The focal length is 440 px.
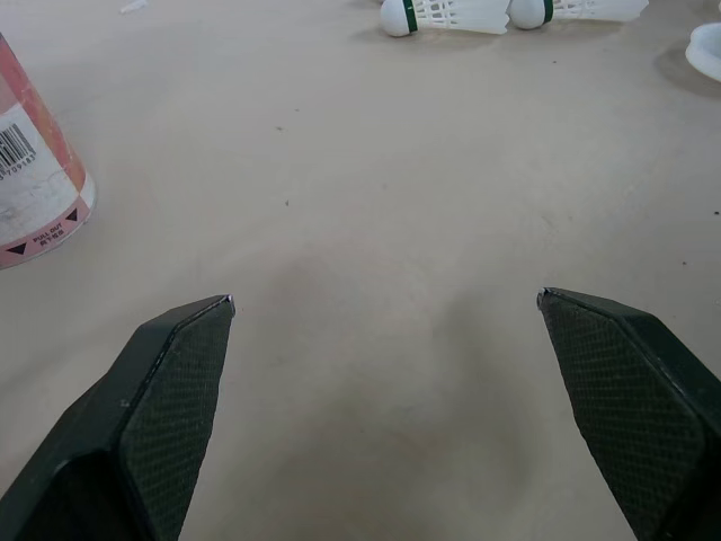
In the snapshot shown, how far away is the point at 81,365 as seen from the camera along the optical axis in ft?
0.434

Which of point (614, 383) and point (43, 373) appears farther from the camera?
point (43, 373)

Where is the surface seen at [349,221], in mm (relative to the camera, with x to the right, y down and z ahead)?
(-4, -19, 172)

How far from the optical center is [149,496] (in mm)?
60

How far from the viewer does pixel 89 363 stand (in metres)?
0.133

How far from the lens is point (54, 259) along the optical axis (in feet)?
0.538

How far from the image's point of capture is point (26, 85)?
0.516 ft

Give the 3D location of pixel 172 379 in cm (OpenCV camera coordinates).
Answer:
(-2.9, 1.7, 6.9)

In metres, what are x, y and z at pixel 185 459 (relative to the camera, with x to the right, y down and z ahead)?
(-0.029, 0.031, 0.071)

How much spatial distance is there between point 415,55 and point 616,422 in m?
0.246

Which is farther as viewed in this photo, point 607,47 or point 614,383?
point 607,47

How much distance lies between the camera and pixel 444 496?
103mm

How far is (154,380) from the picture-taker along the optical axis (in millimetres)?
64

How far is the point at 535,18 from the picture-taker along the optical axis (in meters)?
0.278

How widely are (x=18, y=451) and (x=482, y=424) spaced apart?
120 millimetres

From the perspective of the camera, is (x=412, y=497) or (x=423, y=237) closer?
(x=412, y=497)

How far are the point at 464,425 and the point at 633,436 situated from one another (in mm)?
51

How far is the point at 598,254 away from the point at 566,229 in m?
0.015

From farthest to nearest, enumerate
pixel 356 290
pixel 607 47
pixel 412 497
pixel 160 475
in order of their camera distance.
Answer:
pixel 607 47 > pixel 356 290 > pixel 412 497 > pixel 160 475

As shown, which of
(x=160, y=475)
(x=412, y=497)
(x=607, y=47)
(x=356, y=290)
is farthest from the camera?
(x=607, y=47)

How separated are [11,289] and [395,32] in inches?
9.83

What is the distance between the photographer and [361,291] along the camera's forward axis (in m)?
0.148

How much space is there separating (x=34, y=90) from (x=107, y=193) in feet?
0.148
